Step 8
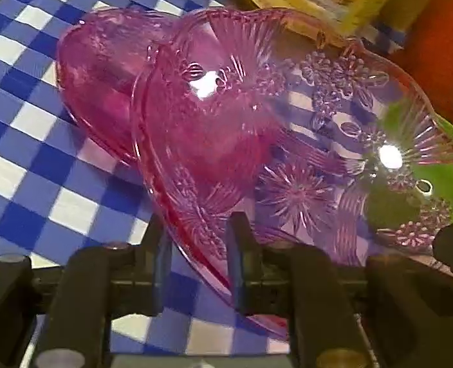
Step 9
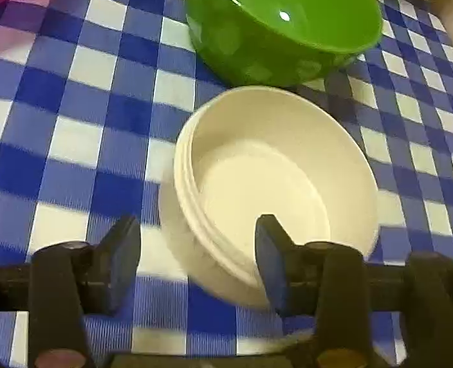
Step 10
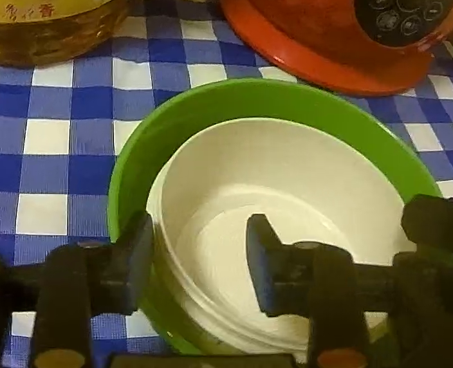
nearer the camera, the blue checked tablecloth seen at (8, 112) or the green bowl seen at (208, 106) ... the green bowl
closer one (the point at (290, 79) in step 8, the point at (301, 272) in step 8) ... the point at (301, 272) in step 8
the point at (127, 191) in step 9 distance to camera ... 25.6 cm
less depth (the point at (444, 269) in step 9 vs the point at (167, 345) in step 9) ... the point at (444, 269) in step 9
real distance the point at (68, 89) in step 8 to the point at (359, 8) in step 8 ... 31.7 cm
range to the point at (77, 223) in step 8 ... 30.5 cm
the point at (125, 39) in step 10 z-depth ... 33.8 cm
